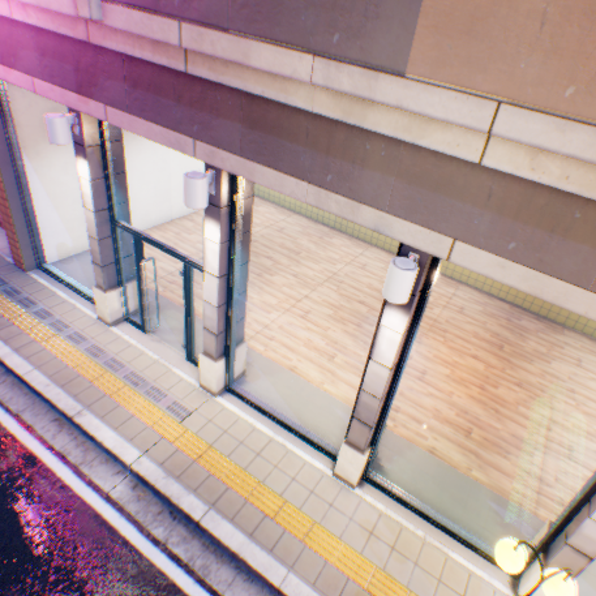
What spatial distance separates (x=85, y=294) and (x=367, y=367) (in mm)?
6989

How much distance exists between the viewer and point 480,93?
121 inches

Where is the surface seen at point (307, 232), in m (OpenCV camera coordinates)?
(0.35, -2.15, 13.46)

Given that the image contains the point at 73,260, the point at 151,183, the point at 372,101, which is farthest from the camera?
the point at 151,183

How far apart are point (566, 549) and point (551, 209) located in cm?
415

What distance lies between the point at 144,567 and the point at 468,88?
21.9ft

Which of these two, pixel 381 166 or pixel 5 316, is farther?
pixel 5 316

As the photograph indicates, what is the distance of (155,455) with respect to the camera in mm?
6831

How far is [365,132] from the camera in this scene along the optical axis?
4003 mm

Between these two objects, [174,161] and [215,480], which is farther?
[174,161]

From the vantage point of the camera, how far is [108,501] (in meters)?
6.45

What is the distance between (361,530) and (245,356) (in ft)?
12.7

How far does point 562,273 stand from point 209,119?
14.0 feet

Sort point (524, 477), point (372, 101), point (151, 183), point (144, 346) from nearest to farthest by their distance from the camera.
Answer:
point (372, 101) → point (524, 477) → point (144, 346) → point (151, 183)

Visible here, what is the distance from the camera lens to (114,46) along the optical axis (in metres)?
5.32

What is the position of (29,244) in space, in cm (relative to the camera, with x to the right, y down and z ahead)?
(-592, -124, 988)

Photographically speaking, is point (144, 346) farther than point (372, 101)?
Yes

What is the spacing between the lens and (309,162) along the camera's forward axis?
4.53 m

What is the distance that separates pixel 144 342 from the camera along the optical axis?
8751 millimetres

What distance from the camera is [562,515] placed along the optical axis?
4.91m

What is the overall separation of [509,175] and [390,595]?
5357mm

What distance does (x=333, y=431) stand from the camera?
7.48 meters

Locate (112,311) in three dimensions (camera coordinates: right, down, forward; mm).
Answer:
(-3668, 225, 8843)
